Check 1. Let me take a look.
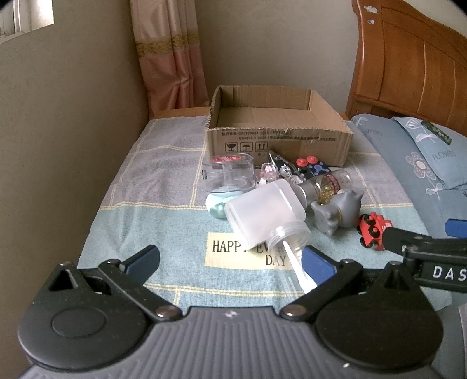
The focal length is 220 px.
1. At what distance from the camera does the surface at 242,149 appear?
345 mm.
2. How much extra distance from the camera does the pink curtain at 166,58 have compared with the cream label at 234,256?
367 mm.
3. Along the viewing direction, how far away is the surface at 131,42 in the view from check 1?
577 mm.
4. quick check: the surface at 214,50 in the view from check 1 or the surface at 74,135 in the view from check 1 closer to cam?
The surface at 74,135 in the view from check 1.
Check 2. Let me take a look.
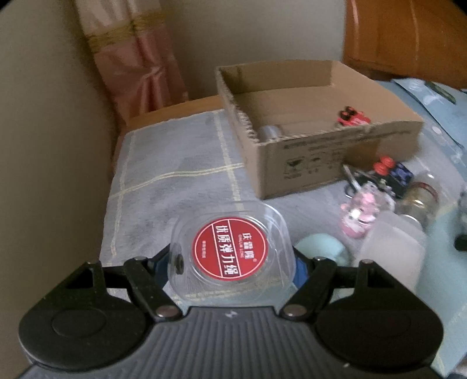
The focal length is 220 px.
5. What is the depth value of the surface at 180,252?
124 mm.
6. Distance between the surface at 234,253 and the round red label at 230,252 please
2 mm.
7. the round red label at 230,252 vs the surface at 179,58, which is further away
The surface at 179,58.
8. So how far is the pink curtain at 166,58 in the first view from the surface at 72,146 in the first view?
435 mm.
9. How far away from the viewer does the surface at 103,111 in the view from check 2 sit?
547 mm.
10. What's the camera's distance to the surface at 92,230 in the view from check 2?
467 mm.
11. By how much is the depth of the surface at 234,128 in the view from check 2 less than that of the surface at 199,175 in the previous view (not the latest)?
94 mm.
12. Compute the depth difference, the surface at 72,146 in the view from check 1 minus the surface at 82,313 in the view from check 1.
401 mm.
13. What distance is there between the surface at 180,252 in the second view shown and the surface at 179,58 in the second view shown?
886 mm.
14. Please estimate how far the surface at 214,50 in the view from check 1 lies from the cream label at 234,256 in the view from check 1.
980 mm.
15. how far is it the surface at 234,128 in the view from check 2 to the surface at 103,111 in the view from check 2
511 mm.
